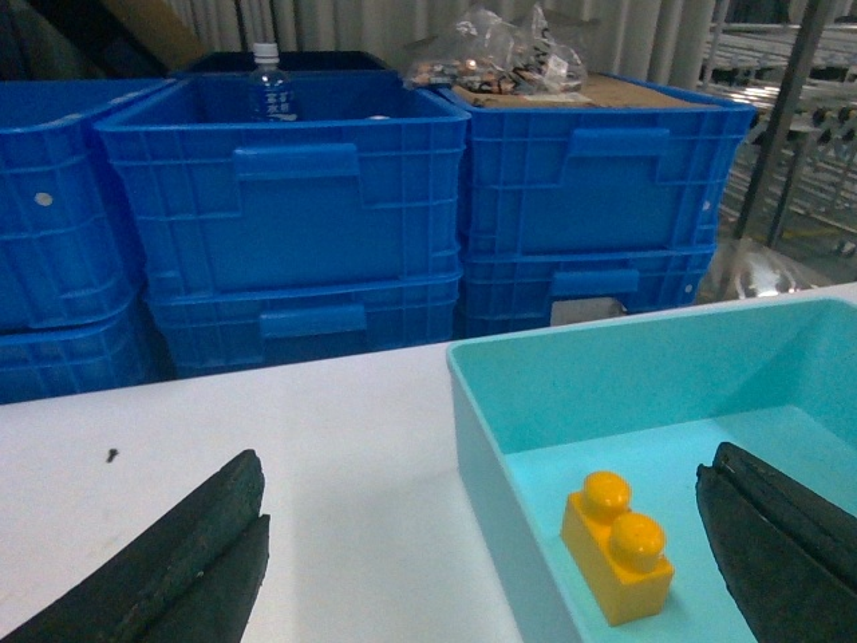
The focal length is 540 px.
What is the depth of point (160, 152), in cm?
44.8
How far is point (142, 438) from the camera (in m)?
0.43
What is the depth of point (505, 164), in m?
0.56
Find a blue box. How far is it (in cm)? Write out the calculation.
Position in the image: (340, 194)
Edge pixels: (127, 191), (458, 165)
Apparent size = √((458 − 127)² + (191 − 165)²) = 332 px
True size ≈ 29.3 cm
Distance = focal length × true size / apparent size = 540 × 29.3 / 332 = 47.7 cm
